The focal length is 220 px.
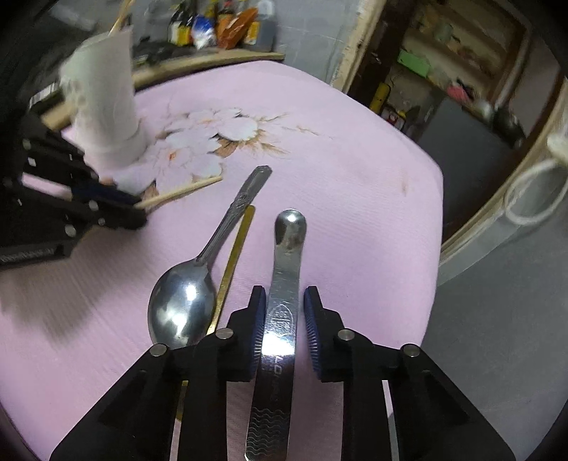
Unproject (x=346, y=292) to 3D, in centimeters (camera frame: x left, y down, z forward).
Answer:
(-4.1, 3.5, 13.2)

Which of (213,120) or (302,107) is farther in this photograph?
(302,107)

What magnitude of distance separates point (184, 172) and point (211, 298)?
113 millimetres

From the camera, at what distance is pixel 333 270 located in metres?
0.140

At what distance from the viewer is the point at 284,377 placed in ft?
0.293

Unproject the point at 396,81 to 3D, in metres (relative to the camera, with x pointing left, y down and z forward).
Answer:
(-0.954, -1.304, 1.291)

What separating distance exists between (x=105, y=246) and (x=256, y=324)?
11.8cm

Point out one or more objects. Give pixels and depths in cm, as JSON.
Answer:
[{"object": "flat steel spoon", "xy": [284, 301], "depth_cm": 11.6}]

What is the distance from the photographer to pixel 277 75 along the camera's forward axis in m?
0.340

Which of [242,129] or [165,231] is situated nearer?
[165,231]

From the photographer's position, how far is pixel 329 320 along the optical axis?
3.58 inches

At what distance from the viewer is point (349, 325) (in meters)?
0.119

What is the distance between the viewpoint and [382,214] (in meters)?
0.182

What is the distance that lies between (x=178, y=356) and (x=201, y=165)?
0.155 m

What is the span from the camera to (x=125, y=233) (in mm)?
125

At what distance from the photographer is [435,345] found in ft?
1.876

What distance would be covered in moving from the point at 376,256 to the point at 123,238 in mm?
184

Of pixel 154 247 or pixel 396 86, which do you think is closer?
pixel 154 247
